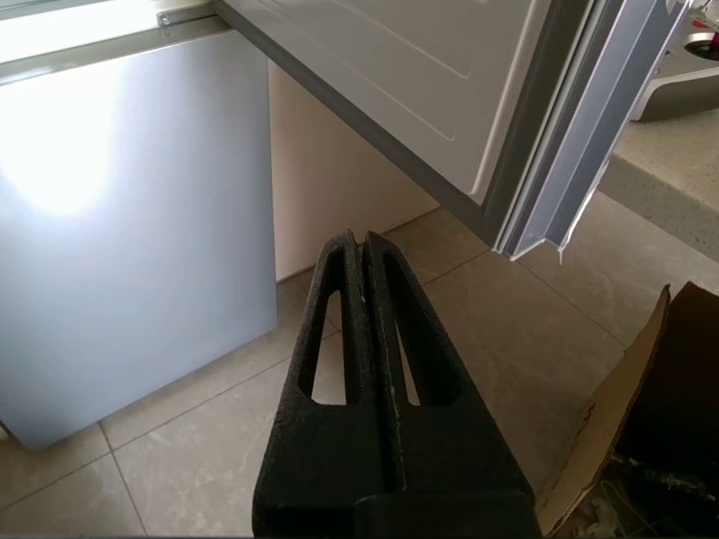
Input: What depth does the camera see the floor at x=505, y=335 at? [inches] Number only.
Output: 53.0
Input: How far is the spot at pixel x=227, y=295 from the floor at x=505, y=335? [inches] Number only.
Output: 27.8
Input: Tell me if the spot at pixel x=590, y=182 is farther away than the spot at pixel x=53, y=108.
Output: no
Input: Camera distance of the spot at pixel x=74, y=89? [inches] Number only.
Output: 25.4
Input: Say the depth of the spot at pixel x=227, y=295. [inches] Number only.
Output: 42.6
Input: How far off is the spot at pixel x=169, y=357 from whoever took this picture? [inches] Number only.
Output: 43.0
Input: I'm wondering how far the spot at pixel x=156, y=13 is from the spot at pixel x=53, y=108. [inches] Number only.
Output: 7.9
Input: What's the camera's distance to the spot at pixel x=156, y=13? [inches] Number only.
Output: 27.9
